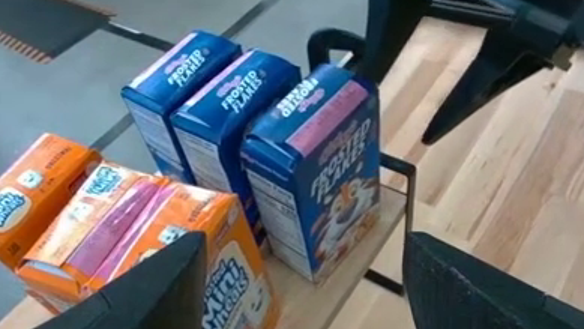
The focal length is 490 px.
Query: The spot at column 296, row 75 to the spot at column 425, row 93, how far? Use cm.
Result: About 40.8 centimeters.
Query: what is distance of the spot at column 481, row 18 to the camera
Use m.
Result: About 0.728 meters.
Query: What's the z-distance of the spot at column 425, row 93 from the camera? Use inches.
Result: About 25.8 inches.
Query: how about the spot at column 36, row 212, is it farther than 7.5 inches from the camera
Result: Yes.
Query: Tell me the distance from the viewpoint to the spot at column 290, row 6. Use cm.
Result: About 257.7 centimeters.
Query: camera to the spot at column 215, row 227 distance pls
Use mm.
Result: About 221 millimeters.
